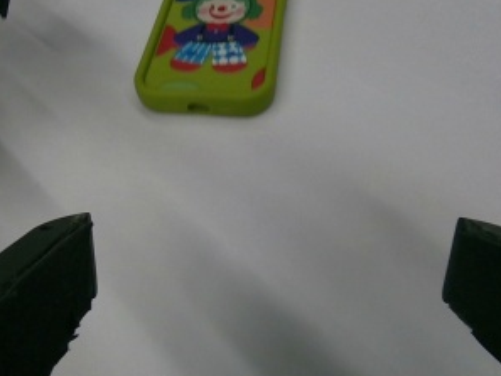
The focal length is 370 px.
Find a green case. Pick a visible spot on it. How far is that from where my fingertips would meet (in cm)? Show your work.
Where the fingertips would meet: pixel (261, 220), depth ≈ 11.2 cm
Green case: pixel (206, 73), depth ≈ 19.7 cm
Ahead = object depth - fingertip depth = 19.7 - 11.2 = 8.5 cm
Right of the fingertips ≈ -2.3 cm
Down from the fingertips ≈ -7.4 cm
Distance = √(ahead² + right² + down²) = √(8.5² + (-2.3)² + (-7.4)²) = 11.5 cm
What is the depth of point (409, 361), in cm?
13.3
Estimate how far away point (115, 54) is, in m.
0.230
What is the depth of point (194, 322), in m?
0.150
